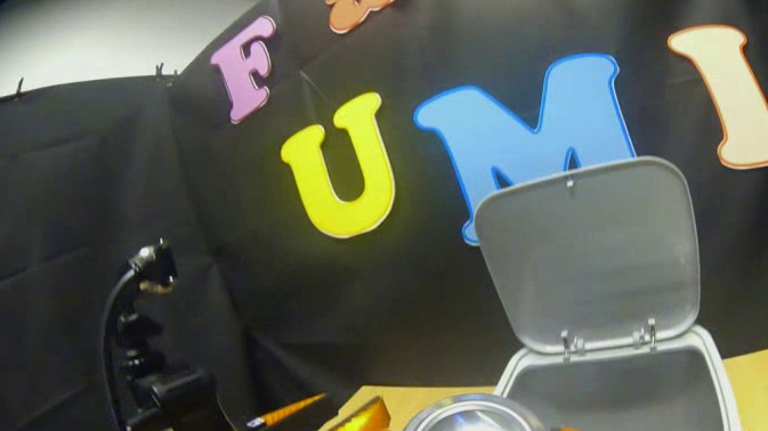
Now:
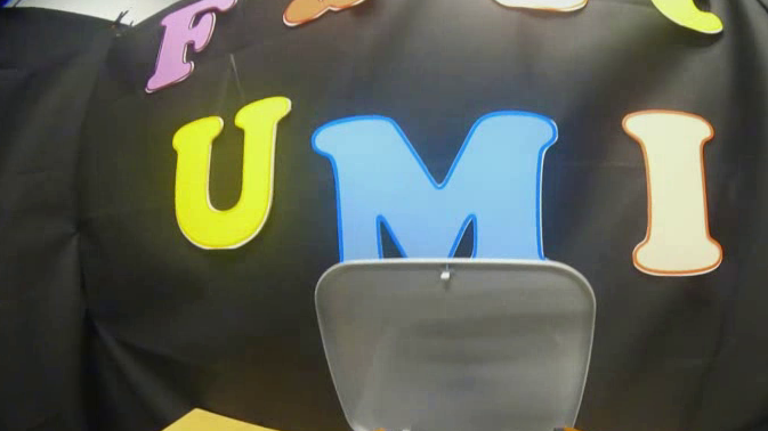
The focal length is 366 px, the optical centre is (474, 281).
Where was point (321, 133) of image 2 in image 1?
[420, 113]
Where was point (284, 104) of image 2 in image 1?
[374, 98]
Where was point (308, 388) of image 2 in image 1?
[465, 336]
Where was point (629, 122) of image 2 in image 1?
[673, 43]
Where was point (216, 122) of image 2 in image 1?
[316, 130]
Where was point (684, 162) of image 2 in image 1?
[732, 67]
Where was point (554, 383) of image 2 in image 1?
[676, 258]
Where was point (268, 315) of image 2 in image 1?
[418, 276]
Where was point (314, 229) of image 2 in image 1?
[439, 194]
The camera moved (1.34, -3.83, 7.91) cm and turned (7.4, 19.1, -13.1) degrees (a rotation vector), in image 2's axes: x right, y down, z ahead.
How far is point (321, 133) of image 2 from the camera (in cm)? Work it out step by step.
In image 1: (420, 113)
Lens distortion: too large to triangulate
Estimated depth ~ 45.9 cm
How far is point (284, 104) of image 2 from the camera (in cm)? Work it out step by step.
In image 1: (374, 98)
Lens distortion: too large to triangulate
Estimated depth ~ 46.6 cm
